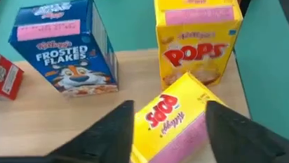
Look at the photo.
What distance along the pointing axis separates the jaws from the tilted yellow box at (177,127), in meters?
0.022 m or so.

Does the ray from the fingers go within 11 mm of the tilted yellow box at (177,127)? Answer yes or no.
no

